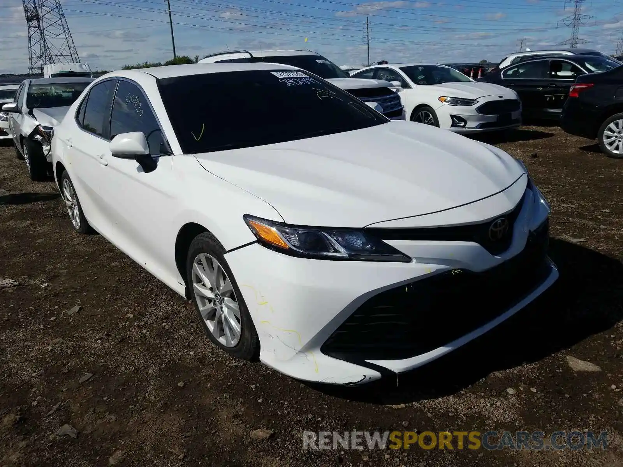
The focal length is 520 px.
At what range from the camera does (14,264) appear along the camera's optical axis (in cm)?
476

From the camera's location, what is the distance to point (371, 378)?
2.29m

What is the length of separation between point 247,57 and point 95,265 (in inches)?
221

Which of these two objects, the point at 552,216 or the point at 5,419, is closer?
the point at 5,419

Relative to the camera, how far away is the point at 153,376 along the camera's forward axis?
2885 mm

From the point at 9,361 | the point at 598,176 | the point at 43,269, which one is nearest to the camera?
the point at 9,361

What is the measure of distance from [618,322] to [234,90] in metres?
2.80

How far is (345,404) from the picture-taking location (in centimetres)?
252

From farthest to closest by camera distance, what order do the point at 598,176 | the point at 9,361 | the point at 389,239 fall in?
the point at 598,176
the point at 9,361
the point at 389,239

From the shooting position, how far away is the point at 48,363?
3.10 meters

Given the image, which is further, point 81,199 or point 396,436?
point 81,199

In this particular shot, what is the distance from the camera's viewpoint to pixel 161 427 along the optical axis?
2.46m

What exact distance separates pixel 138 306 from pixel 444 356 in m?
2.32

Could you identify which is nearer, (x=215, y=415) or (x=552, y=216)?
(x=215, y=415)

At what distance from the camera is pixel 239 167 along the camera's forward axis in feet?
8.97

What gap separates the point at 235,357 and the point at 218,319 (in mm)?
242

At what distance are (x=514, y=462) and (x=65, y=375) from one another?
238 cm

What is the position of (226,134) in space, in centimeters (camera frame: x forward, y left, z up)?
(319, 52, 61)

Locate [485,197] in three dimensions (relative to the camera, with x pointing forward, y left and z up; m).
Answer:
(2.49, -0.83, 0.17)

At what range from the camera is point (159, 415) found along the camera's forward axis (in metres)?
2.56

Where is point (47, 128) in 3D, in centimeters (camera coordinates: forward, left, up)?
(752, 382, 152)

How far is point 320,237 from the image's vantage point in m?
2.26

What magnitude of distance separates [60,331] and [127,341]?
55 centimetres
